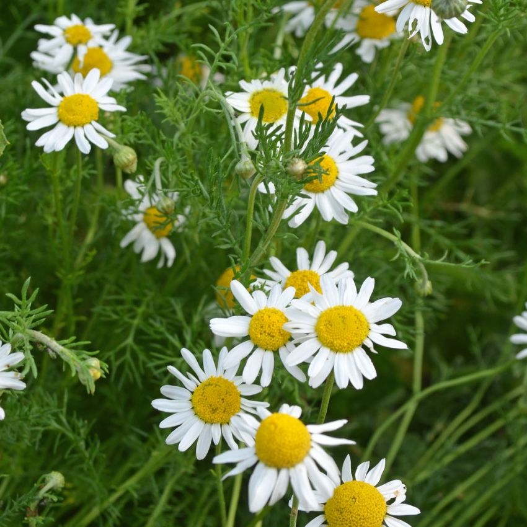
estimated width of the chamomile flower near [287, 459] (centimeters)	2.3
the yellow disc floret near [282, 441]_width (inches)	0.4
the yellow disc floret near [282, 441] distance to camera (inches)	8.1
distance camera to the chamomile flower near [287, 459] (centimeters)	20.6
